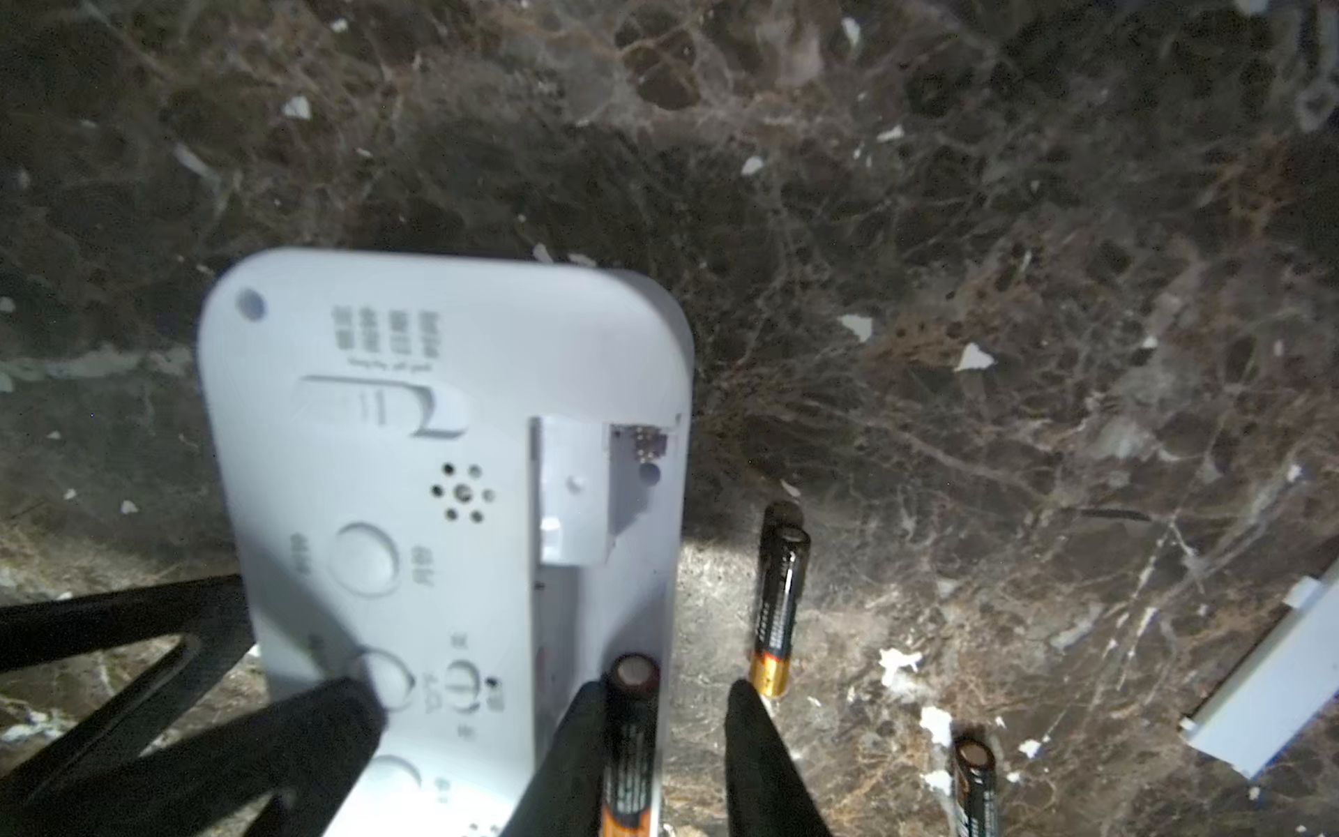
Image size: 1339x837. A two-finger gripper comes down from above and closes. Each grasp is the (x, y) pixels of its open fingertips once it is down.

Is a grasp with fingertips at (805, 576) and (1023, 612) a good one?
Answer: No

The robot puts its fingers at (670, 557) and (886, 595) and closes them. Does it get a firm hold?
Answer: Yes

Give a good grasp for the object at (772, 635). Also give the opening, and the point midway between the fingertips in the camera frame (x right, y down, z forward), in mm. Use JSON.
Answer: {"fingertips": [[714, 596], [834, 609]], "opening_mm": 32, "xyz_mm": [30, 43, 126]}

